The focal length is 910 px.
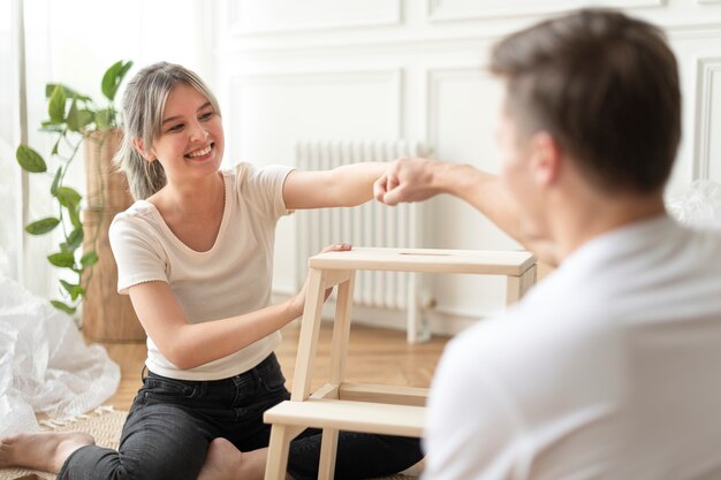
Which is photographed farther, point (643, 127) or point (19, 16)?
point (19, 16)

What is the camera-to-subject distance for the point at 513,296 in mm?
1507

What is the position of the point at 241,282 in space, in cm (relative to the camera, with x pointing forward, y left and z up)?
(193, 25, -9)

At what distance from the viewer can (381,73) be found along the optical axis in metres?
3.47

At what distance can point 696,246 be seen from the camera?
792mm

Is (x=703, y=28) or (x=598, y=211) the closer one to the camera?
(x=598, y=211)

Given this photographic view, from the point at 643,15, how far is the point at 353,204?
160 centimetres

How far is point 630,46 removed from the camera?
30.2 inches

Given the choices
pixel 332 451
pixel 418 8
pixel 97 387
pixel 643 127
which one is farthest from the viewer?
pixel 418 8

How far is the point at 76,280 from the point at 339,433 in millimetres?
1852

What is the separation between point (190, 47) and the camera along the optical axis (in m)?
3.80

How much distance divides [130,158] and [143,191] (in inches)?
3.3

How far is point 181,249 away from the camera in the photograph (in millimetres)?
1882

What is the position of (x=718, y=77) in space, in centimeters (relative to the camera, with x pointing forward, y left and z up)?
(288, -113, 51)

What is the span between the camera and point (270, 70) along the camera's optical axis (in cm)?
376

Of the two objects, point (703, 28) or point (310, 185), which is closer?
point (310, 185)

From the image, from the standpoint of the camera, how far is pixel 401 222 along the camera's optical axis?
11.1ft

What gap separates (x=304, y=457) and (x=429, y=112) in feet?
5.87

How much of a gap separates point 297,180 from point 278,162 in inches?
71.3

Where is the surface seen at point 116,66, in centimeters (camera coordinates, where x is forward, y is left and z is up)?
(324, 87, 62)

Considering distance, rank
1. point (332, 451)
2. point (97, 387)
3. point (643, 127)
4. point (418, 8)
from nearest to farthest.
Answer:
1. point (643, 127)
2. point (332, 451)
3. point (97, 387)
4. point (418, 8)

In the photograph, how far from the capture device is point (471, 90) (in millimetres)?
3301

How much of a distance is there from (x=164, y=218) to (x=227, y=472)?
0.54 meters
